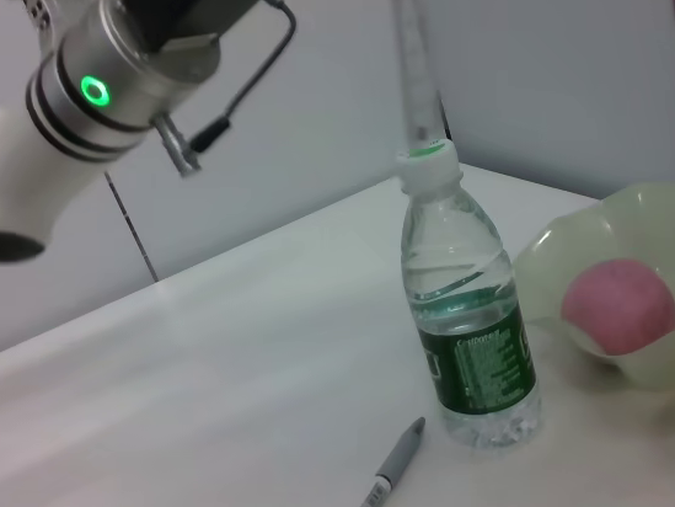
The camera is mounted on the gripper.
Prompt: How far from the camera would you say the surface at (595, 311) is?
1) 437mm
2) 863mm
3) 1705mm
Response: 1)

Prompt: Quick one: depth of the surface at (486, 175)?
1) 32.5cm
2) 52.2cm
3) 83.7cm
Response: 3)

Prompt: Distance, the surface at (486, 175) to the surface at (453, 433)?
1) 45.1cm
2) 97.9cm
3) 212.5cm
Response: 1)

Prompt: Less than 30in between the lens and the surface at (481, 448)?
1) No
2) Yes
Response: 2)

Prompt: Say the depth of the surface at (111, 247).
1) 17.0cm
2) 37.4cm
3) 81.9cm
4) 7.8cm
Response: 3)

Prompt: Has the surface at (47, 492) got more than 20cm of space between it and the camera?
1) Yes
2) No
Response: 1)

